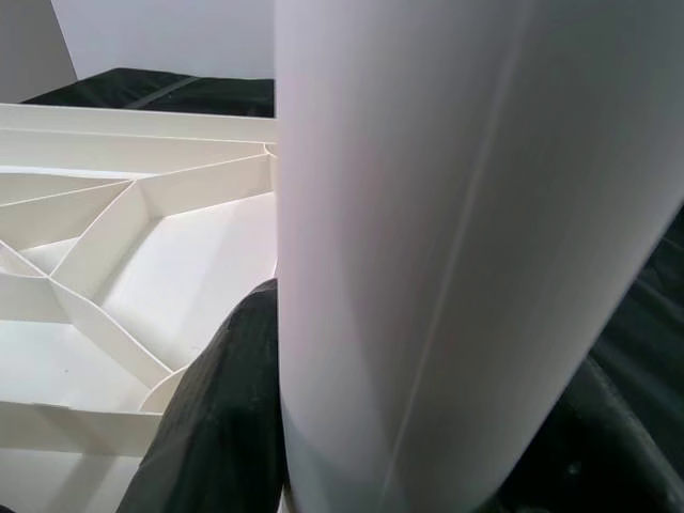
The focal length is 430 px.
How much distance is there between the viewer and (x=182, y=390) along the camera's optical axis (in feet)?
0.199

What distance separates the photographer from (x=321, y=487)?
0.061 metres

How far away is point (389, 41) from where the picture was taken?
4.4 centimetres

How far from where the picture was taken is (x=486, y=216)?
0.049 meters

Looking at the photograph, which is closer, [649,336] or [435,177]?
[435,177]

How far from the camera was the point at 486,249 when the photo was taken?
51 millimetres

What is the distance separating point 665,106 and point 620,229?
14 mm

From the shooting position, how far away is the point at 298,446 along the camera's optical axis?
61mm

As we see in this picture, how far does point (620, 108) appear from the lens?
0.139 ft

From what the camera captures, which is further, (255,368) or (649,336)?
(649,336)

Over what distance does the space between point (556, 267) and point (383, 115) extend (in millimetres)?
28

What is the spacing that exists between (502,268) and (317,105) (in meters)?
0.030

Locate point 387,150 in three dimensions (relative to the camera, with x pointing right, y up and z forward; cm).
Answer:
(0.5, 1.1, 4.9)

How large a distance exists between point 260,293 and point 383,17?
0.158ft

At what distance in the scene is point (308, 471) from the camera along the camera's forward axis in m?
0.061

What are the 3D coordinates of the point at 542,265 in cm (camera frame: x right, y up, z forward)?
(2.4, -0.2, 5.2)

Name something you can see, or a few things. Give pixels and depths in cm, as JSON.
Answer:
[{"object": "leg", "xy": [460, 246], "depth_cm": 5.1}]

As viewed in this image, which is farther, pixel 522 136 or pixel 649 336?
pixel 649 336
